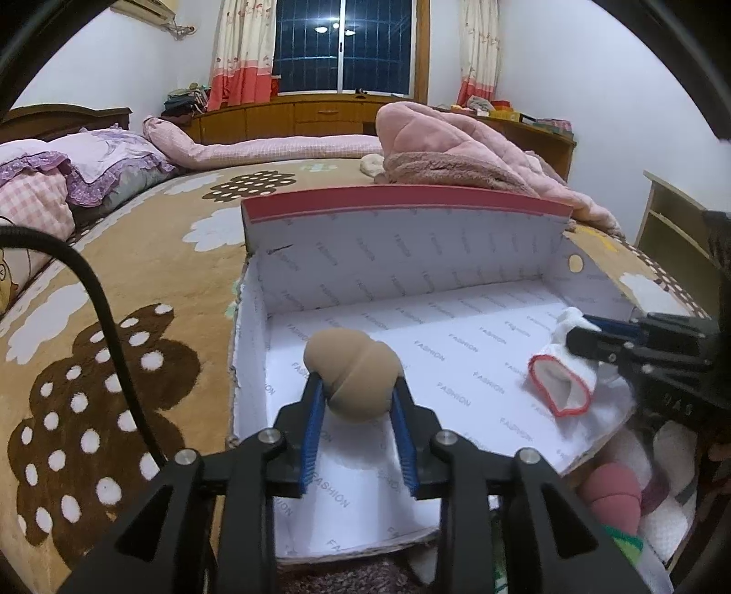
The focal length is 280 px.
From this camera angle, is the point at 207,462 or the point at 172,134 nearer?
the point at 207,462

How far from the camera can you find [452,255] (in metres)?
0.205

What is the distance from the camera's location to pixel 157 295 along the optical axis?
0.236 metres

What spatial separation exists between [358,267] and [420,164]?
11.84 inches

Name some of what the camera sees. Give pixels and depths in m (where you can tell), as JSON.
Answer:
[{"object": "tan rolled sock", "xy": [352, 370], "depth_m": 0.110}, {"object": "white cardboard box", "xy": [401, 237], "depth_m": 0.185}, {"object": "black cable", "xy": [109, 326]}]

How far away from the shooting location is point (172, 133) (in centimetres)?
74.2

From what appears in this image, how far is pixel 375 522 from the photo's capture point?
0.097 meters

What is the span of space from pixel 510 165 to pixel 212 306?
1.939ft

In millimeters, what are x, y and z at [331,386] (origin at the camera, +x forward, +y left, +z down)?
(112, 9, 30)

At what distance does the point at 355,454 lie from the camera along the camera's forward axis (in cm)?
12.3

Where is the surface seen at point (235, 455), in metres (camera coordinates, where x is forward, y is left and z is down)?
(0.071, 0.036, 0.043)

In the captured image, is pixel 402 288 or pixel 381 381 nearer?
pixel 381 381

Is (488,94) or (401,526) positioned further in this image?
(488,94)

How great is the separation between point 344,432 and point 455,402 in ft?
0.210

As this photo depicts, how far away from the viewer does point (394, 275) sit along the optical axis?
205 mm

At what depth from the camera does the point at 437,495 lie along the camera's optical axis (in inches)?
2.54

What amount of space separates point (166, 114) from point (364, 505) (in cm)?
266.3

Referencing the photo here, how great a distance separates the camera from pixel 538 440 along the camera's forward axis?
0.121 m
